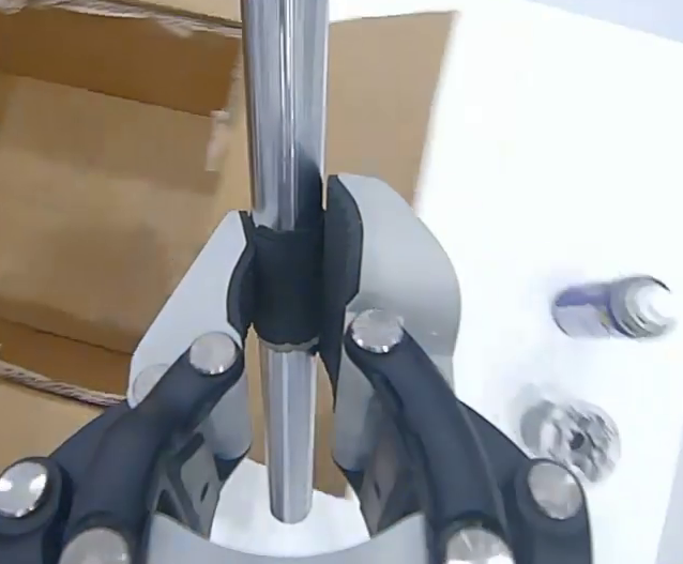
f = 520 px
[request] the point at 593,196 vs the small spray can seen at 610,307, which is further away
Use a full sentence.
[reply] Comparing how far the point at 593,196 and the small spray can seen at 610,307 are from the camera, the farther is the point at 593,196.
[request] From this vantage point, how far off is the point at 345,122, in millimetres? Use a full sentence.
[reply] The depth of the point at 345,122 is 249 millimetres.
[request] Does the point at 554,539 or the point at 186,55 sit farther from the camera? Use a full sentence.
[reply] Depth comparison of the point at 554,539 and the point at 186,55: the farther is the point at 186,55.
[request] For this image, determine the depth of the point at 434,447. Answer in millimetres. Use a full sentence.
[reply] The camera sees the point at 434,447 at a depth of 75 millimetres.
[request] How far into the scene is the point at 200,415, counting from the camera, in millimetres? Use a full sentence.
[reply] The z-distance from the camera to the point at 200,415 is 80 millimetres.
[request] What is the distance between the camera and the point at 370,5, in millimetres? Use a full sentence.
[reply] The photo places the point at 370,5 at a depth of 449 millimetres.
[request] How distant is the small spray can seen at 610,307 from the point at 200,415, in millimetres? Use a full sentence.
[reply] The real-world distance between the point at 200,415 and the small spray can seen at 610,307 is approximately 359 millimetres.
